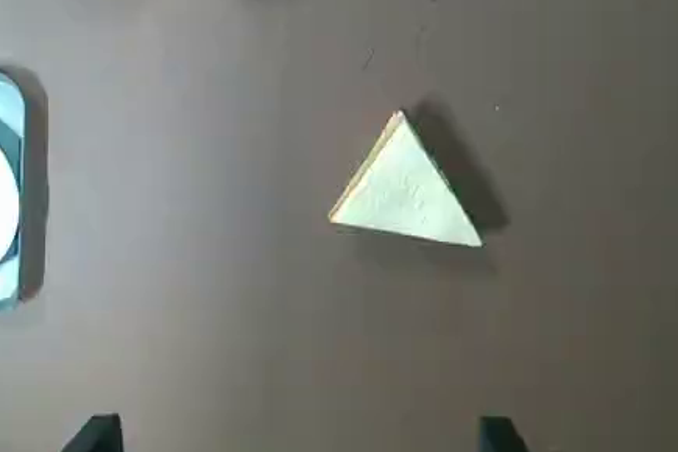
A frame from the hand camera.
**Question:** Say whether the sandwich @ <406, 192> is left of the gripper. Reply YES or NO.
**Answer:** NO

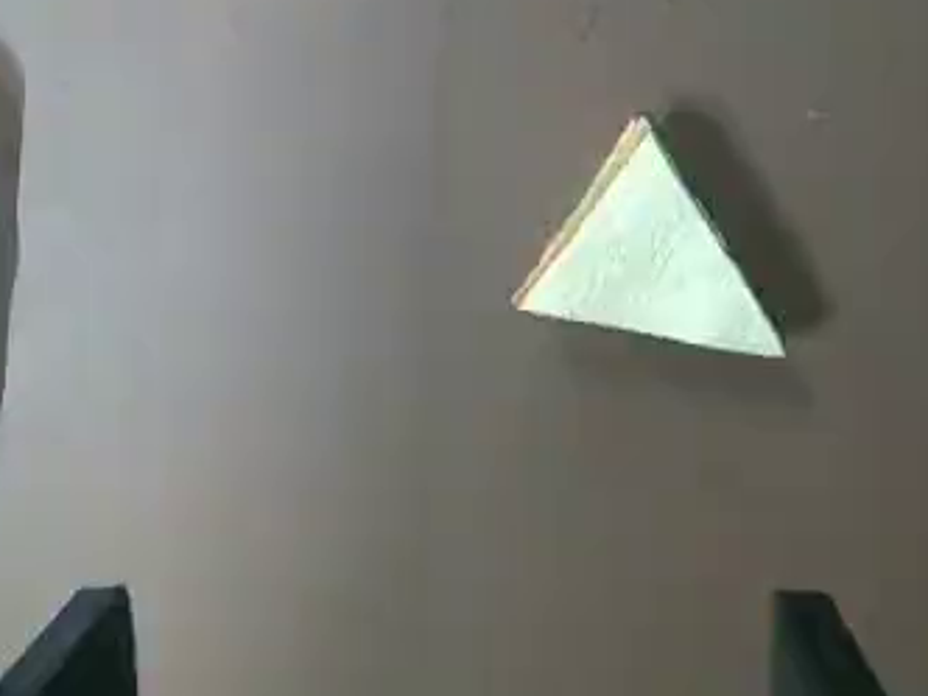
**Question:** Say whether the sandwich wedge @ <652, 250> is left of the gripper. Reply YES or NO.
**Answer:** NO

